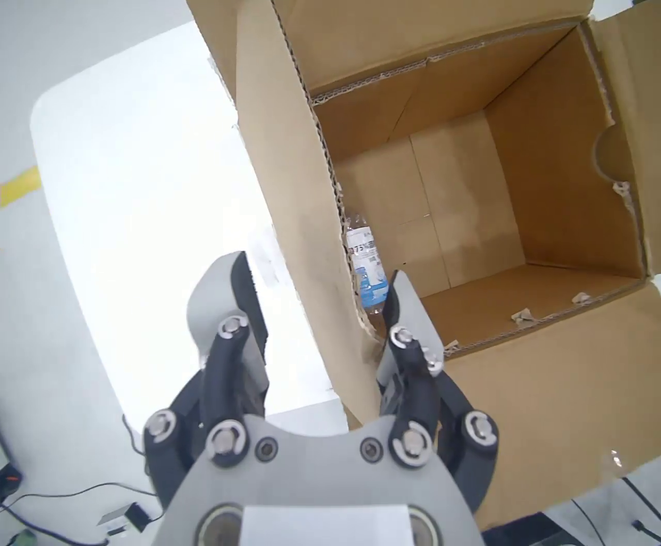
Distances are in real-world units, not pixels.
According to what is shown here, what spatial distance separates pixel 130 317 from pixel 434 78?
500 mm

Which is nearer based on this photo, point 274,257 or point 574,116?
point 574,116

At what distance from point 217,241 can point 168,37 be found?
0.308 metres

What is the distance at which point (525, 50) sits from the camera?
0.665 ft

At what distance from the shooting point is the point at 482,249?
0.345m

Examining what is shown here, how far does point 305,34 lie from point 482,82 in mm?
209

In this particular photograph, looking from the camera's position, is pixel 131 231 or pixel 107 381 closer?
pixel 131 231

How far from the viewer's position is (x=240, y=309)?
93 mm

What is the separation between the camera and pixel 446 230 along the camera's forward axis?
1.131 ft

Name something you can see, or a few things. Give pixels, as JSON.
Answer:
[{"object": "water bottle", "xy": [366, 269]}]

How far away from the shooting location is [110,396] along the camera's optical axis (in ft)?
3.468

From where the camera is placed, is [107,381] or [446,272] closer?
[446,272]

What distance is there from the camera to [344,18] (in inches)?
5.92

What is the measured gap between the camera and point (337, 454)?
0.055 m

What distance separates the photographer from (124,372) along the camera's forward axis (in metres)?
0.389

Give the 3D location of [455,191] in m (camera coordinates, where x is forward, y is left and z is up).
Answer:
(0.339, -0.187, 0.120)

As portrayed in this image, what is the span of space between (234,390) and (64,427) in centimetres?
172.3

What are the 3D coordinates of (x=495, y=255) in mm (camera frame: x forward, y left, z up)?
(345, -249, 31)
